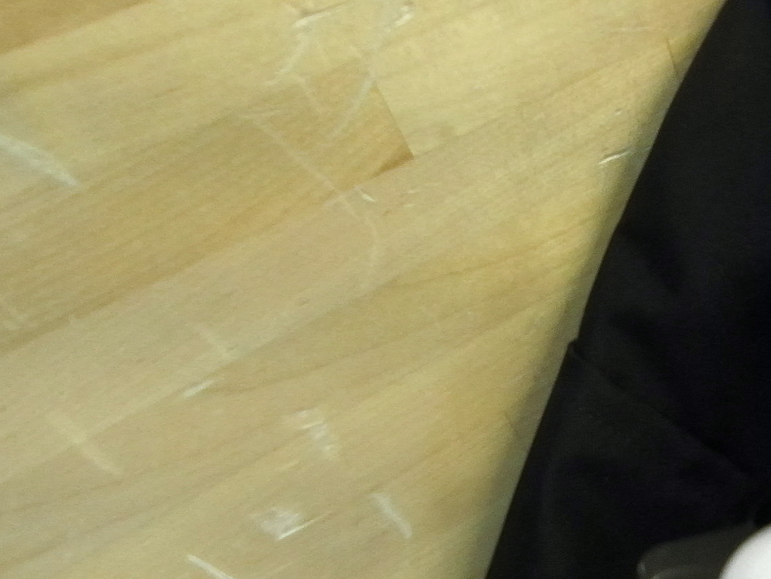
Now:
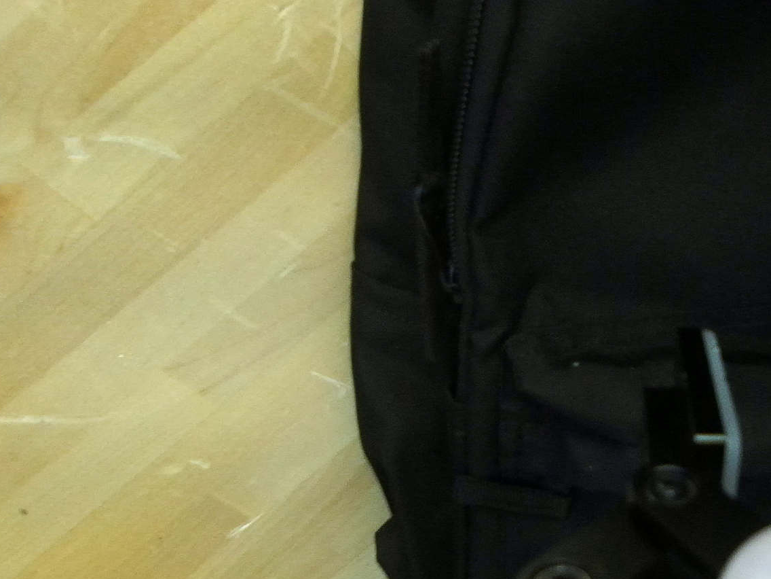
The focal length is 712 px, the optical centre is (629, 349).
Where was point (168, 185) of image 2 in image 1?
[41, 224]
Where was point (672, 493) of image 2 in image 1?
on the gripper
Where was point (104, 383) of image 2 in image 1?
out of view
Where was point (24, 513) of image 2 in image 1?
out of view
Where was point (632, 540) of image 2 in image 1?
on the gripper
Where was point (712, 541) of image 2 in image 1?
on the gripper
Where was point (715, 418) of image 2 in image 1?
on the gripper
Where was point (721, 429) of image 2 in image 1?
on the gripper
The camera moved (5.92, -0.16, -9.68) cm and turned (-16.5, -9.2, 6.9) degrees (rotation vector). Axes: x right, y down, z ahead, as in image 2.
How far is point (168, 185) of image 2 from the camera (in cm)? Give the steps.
Match in image 1: (41, 224)
Lens distortion: small
Corrected for the turn = (41, 224) rotated by (16.5, 9.2, -6.9) degrees = (155, 89)
Parallax in y = 89 − 185 = -96 px
Pixels from centre = 89 − 349 = -260 px
Depth = (focal length × move down − pixels from centre × move ahead) ÷ parallax = (712 × (-0.16) − (-260) × (-9.68)) ÷ (-96) = (-113.92 − 2516.8) ÷ (-96) = -2630.72 ÷ (-96) = 27.4 cm
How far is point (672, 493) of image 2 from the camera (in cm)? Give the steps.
Match in image 1: it moves with the camera, so can't triangulate
Depth by eye ≈ 10.3 cm
